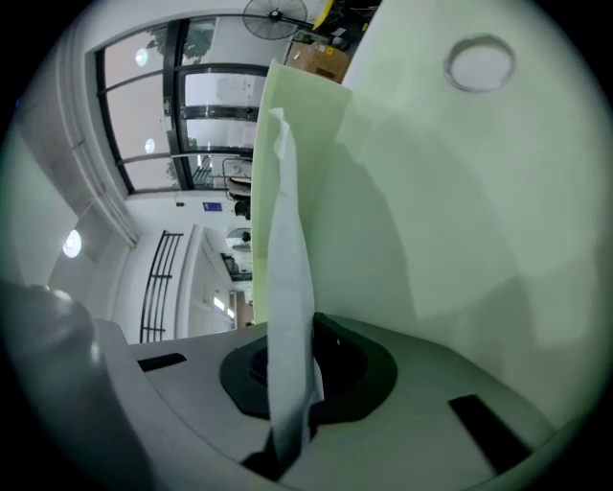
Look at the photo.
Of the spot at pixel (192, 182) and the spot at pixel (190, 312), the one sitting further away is the spot at pixel (192, 182).
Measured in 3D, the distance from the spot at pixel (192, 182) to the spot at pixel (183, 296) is 2.56m.
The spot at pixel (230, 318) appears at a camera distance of 4.96m.
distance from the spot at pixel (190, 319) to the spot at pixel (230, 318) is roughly 3.15m
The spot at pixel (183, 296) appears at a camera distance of 2.34m.
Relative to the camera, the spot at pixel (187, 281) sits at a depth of 2.53m.
